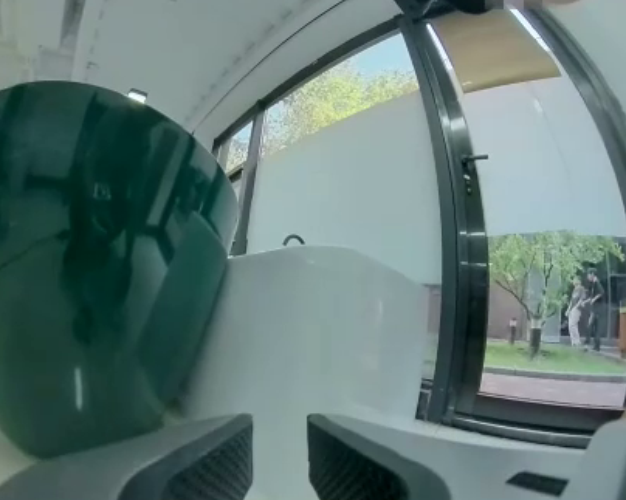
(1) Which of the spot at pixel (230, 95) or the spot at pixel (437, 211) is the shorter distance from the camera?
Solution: the spot at pixel (437, 211)
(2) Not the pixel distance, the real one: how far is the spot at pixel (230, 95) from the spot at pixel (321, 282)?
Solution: approx. 3243 mm
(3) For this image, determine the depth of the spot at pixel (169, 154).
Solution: approx. 380 mm
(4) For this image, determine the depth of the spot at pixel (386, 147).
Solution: approx. 1557 mm
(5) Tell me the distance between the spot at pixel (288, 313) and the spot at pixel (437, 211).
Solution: approx. 1114 mm
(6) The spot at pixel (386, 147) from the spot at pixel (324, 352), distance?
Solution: approx. 1500 mm
